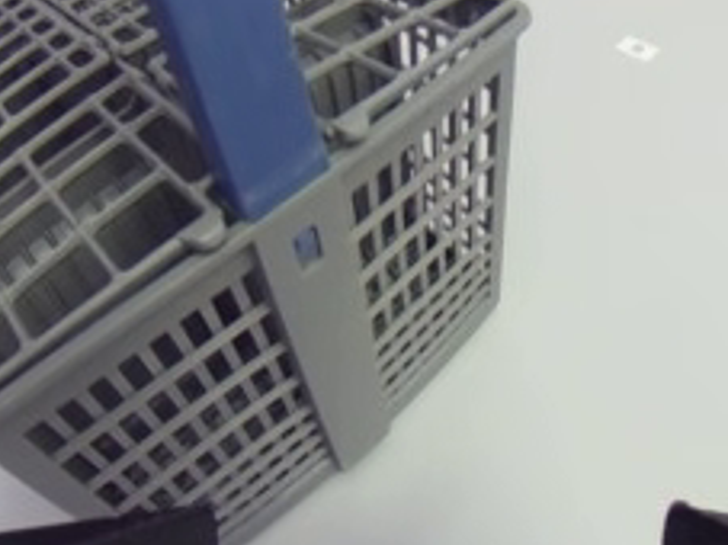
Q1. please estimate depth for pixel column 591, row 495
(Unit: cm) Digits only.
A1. 20.3

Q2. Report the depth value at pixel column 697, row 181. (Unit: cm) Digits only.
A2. 27.5

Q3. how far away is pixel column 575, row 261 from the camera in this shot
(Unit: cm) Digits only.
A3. 25.8

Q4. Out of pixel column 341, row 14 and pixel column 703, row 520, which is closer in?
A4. pixel column 703, row 520

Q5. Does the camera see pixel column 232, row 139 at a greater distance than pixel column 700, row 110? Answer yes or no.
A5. No

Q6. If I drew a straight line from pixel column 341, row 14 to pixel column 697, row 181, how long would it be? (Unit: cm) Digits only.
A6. 17.9

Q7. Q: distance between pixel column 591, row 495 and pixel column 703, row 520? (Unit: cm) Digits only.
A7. 13.2

